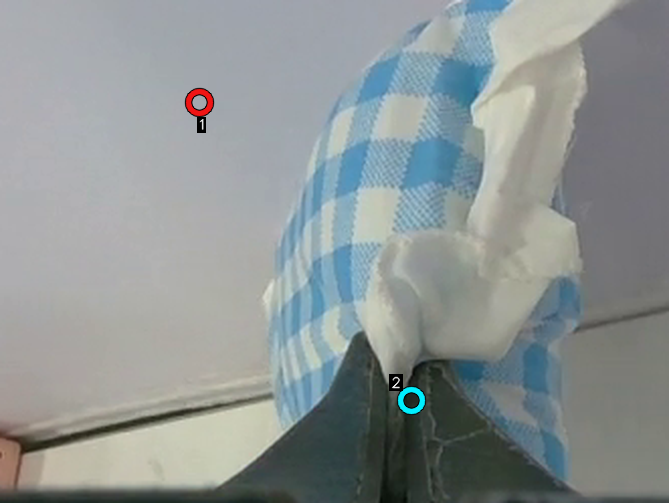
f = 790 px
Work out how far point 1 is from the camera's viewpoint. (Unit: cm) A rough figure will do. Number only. 26
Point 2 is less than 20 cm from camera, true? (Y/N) Y
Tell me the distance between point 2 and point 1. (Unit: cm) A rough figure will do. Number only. 18
